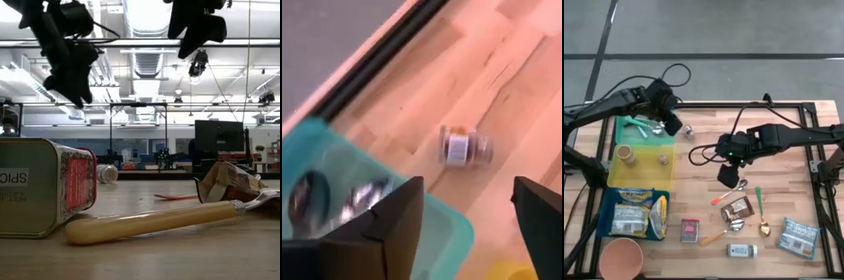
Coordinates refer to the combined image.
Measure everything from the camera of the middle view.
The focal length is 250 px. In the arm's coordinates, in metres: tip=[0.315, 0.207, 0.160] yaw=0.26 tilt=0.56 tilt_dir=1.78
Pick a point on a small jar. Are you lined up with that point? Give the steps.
Small jar: at (464, 146)
Going straight down, the gripper lands at: (452, 193)
Error right in the image ≈ 0.010 m
Error up in the image ≈ 0.045 m
Image right, in the arm's axes = (cos(yaw), sin(yaw)) = (cos(0.26), sin(0.26)) = (0.966, 0.257)
Image up, in the arm's axes = (-sin(yaw), cos(yaw)) = (-0.257, 0.966)
Move = error right × image right + error up × image up = 0.010 × (0.966, 0.257) + 0.045 × (-0.257, 0.966) = (-0.002, 0.046) m
Goal = tip + move = (0.315, 0.207) + (-0.002, 0.046) = (0.313, 0.253) m
Distance to move = √((-0.002)² + 0.046²) = 0.046 m
Lined up (within 0.02 m)? 0.046 ≥ 0.02, so no
